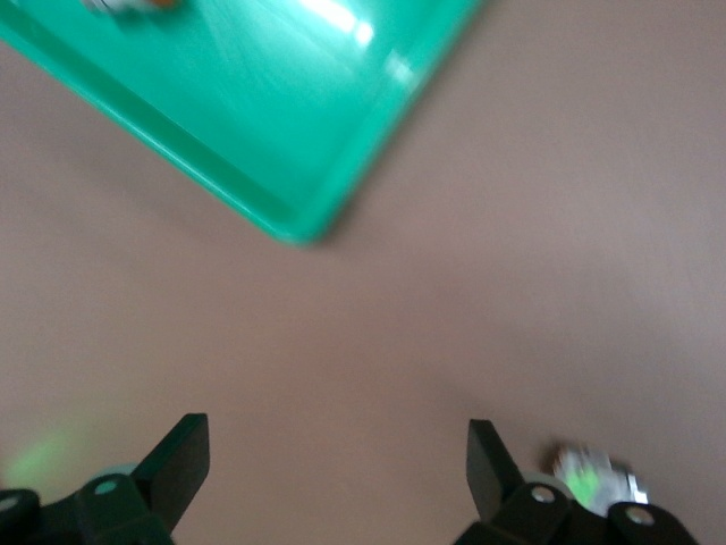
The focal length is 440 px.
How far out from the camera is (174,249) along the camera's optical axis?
36.6cm

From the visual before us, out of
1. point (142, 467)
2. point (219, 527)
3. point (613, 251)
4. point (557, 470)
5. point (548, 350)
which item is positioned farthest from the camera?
point (219, 527)

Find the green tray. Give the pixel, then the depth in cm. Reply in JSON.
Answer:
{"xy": [261, 102], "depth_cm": 31.9}

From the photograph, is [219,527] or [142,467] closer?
[142,467]

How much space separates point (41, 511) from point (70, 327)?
36.9cm

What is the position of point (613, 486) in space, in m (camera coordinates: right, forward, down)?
(0.187, 0.331, 0.159)

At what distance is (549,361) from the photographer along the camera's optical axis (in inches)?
13.34

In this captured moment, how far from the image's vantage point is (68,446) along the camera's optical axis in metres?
0.454

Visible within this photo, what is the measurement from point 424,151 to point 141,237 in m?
0.245

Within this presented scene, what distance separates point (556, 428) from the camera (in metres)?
0.354

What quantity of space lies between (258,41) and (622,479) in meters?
0.424

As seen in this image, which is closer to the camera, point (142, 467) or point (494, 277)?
point (142, 467)

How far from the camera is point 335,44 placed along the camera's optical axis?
0.299m

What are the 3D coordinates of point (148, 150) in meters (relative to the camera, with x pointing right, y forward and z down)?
(-0.173, 0.346, -0.100)

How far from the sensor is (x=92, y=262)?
15.12 inches

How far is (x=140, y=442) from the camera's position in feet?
1.426

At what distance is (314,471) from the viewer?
16.01 inches

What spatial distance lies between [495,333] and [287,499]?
0.848ft
